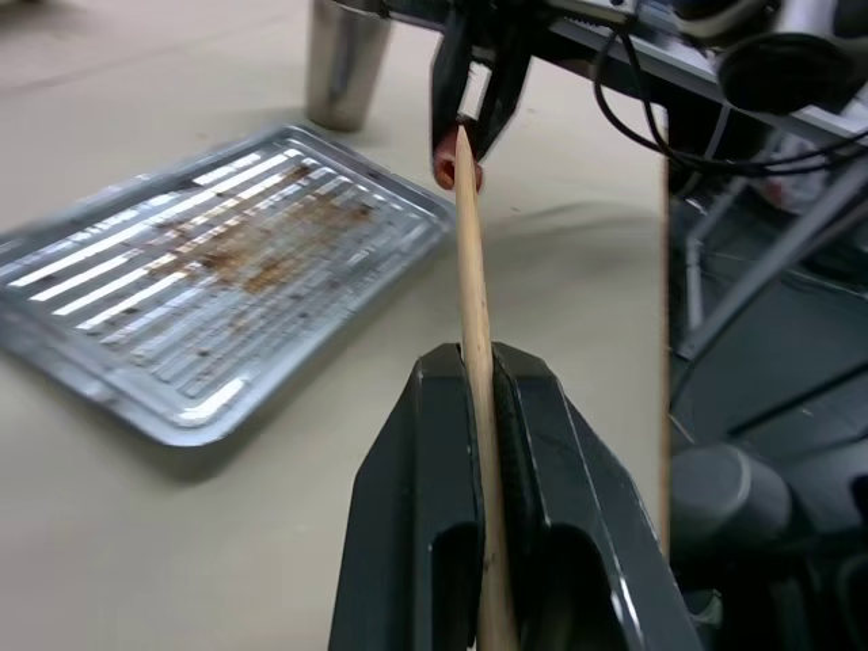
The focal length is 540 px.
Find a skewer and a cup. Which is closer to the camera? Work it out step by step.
Skewer: at (469, 258), depth ≈ 10.6 cm
Cup: at (342, 61), depth ≈ 35.9 cm
Compare the depths: 10.6 < 35.9
Answer: skewer
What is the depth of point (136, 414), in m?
0.185
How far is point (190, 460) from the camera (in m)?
0.185
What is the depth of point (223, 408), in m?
0.194
